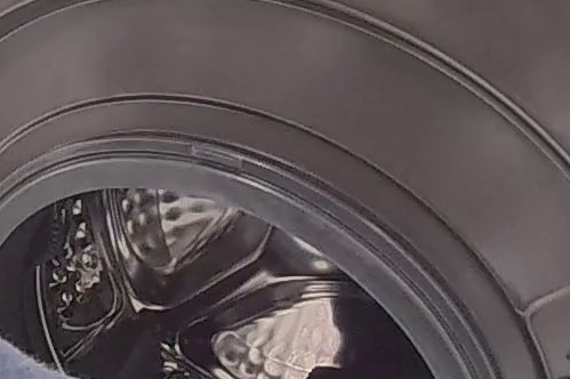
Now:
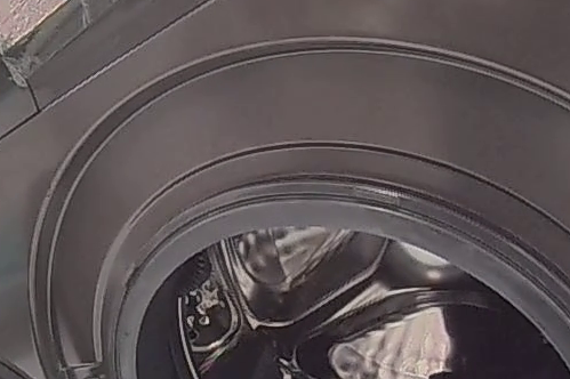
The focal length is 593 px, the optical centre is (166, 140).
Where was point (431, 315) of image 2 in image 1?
[319, 307]
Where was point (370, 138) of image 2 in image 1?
[213, 92]
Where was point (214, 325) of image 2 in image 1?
[92, 305]
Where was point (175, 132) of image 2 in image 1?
[14, 79]
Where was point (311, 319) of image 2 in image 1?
[194, 303]
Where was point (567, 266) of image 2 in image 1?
[429, 251]
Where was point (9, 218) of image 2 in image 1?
out of view
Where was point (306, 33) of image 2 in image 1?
out of view
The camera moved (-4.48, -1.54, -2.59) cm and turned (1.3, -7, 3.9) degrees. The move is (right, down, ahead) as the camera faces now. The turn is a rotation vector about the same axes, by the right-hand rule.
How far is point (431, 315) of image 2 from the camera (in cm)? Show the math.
Same point in image 1: (319, 307)
Lens distortion: too large to triangulate
Depth by eye ≈ 55.9 cm
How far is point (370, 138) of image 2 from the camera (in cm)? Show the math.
Same point in image 1: (213, 92)
Lens distortion: too large to triangulate
Depth by eye ≈ 25.6 cm
